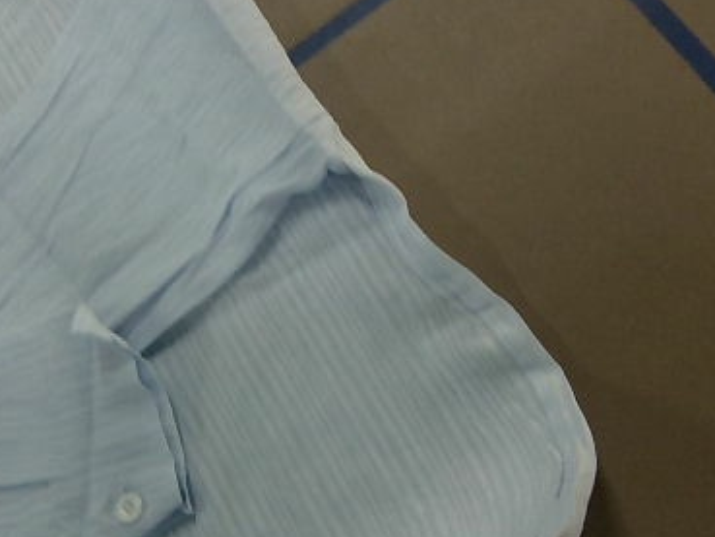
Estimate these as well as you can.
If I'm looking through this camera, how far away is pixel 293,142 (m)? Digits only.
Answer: 0.40
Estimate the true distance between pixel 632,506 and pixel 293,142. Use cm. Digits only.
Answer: 21
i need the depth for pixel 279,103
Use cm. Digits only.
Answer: 41
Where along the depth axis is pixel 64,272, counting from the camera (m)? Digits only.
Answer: 0.42
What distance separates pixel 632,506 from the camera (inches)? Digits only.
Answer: 13
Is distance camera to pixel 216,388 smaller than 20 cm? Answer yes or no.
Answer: no
